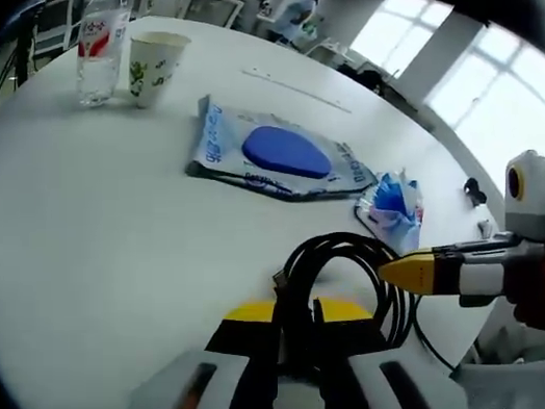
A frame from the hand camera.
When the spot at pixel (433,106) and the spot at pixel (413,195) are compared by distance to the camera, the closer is the spot at pixel (413,195).
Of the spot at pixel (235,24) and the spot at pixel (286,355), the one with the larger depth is the spot at pixel (235,24).
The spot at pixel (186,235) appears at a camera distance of 0.5 feet.
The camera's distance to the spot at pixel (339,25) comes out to 11.8 feet.
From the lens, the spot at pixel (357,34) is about 10.5 feet away.
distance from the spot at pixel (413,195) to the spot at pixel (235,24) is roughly 8.6 feet
